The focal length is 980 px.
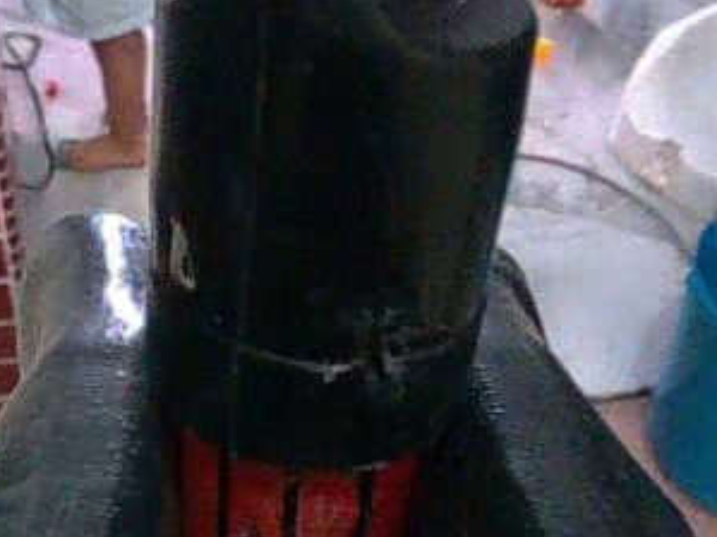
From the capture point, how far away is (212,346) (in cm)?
6.4

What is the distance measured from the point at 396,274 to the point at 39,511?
0.026 meters

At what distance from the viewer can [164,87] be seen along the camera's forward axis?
61 mm

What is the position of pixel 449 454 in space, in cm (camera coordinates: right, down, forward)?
(0.6, 1.3, 7.0)

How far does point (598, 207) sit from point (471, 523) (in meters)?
1.387

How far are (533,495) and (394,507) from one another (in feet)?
0.041

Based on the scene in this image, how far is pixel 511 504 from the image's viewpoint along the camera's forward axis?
0.063 metres

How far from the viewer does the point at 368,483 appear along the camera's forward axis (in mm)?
69

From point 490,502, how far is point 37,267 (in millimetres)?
49

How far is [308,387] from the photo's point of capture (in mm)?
63

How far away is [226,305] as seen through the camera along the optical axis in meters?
0.062

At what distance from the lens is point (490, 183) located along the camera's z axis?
2.39 inches

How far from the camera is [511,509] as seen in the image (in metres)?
0.063

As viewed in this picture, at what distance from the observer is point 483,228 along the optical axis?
0.204ft

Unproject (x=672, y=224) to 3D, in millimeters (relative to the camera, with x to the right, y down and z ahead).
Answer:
(418, -61, 1392)

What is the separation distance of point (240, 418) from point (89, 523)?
13mm

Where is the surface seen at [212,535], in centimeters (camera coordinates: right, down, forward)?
(-1.1, 2.0, 7.3)
